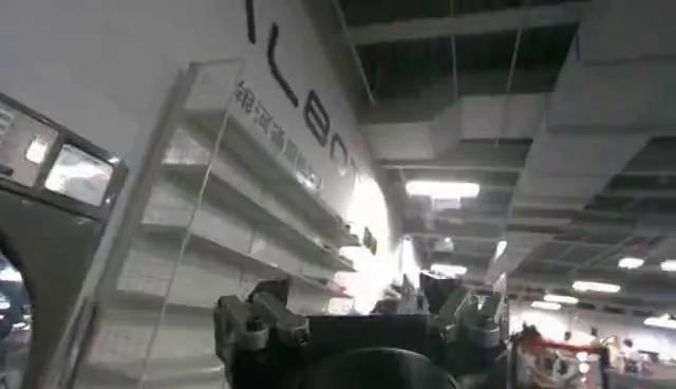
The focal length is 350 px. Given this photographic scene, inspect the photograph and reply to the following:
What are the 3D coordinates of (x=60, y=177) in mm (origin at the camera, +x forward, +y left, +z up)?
(581, 478, 39)

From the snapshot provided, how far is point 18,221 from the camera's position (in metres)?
0.534

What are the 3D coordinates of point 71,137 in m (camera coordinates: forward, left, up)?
(0.592, 0.469, 0.107)

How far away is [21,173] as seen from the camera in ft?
1.745

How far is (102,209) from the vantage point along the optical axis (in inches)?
25.65

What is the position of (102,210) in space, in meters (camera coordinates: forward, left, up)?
(0.652, 0.454, -0.021)

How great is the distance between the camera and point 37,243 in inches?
21.92

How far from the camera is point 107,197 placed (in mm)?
660

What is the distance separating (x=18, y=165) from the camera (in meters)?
0.527

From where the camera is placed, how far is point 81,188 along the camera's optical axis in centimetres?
61.2

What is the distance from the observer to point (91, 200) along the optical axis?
24.75 inches

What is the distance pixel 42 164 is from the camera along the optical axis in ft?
1.825
